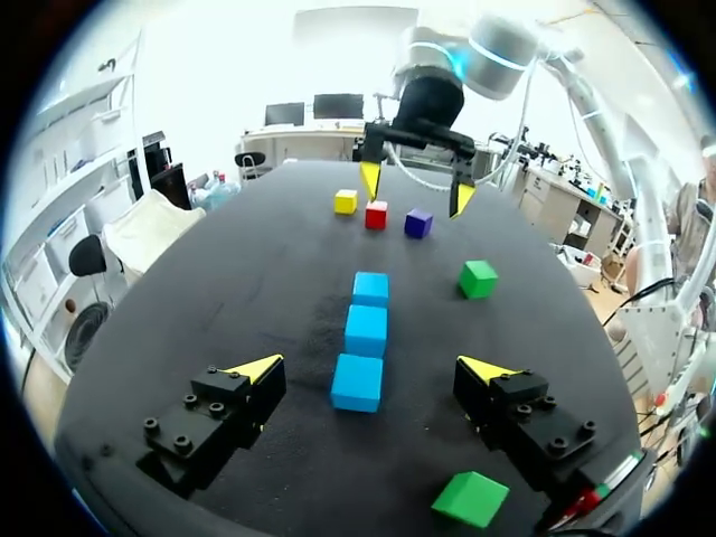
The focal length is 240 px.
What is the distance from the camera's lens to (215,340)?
0.578ft

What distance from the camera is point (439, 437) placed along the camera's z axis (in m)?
0.131

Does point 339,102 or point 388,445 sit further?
point 339,102

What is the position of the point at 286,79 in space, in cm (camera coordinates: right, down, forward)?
(-106.4, -251.3, 214.5)

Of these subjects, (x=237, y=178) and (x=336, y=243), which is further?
(x=237, y=178)

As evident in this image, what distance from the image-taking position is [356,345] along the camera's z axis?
0.555 ft

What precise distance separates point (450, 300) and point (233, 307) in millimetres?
227

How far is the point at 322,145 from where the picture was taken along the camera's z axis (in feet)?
9.181

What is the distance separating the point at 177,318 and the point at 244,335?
91 mm

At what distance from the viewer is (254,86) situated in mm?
2098

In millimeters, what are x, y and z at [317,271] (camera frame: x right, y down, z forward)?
(-59, -3, 264)

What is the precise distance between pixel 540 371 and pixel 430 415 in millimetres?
124

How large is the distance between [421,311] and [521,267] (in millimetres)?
198

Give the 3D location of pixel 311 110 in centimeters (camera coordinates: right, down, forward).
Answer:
(-73.6, -209.6, 243.0)

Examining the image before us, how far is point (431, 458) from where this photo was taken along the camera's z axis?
0.119 metres

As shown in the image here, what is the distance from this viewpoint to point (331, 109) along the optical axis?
232.5cm

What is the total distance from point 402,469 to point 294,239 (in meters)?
0.291

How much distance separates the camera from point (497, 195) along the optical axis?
0.572 metres

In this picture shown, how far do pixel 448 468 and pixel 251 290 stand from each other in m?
0.243

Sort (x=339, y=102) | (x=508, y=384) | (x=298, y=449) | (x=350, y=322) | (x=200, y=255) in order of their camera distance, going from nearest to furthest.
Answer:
1. (x=508, y=384)
2. (x=298, y=449)
3. (x=350, y=322)
4. (x=200, y=255)
5. (x=339, y=102)

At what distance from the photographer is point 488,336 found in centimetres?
20.4

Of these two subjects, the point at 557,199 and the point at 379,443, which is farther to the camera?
the point at 557,199

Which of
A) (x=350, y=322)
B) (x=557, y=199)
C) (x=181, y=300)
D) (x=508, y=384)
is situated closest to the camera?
(x=508, y=384)
